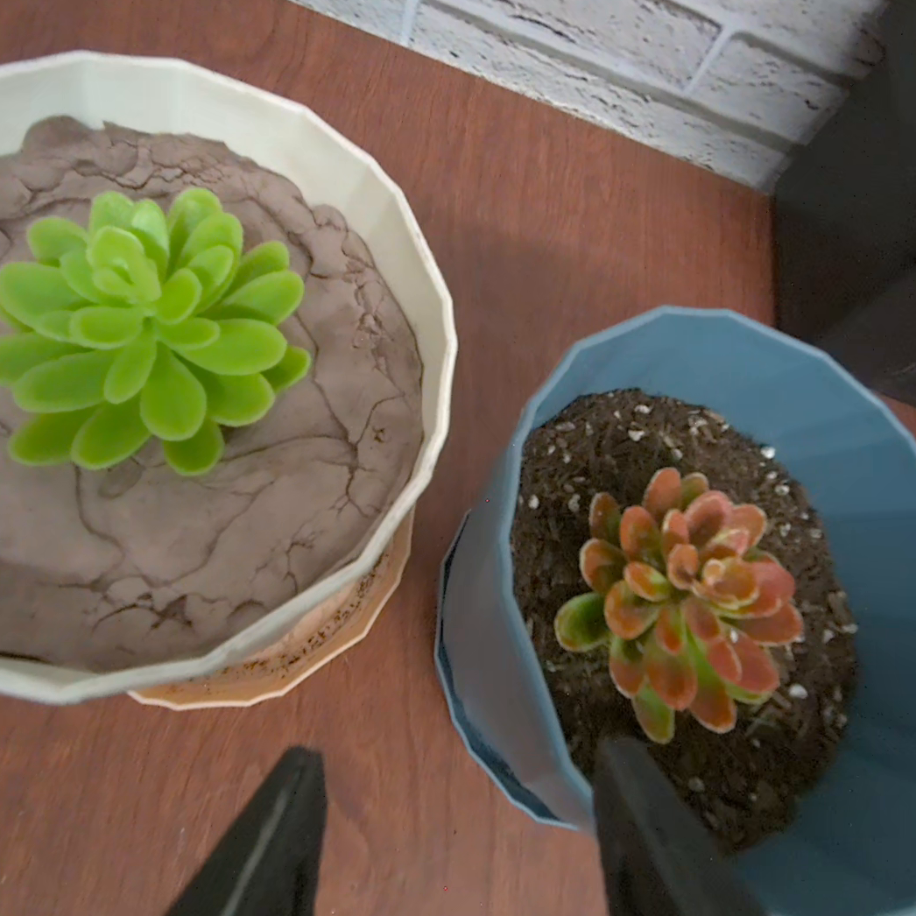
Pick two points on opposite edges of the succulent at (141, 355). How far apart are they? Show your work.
Real size ≈ 4.8 cm
Endpoints: (135, 202), (145, 442)
Apparent size = √((145 - 135)² + (442 - 202)²) = 240 px
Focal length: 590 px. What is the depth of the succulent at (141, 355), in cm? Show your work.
Distance = focal length × real size / apparent size = 590 × 4.8 / 240 = 11.8 cm
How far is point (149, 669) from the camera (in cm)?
10.3
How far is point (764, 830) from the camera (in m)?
0.148
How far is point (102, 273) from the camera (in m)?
0.120
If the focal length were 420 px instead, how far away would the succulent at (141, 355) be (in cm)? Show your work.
Distance = focal length × real size / apparent size = 420 × 4.8 / 240 = 8.4 cm
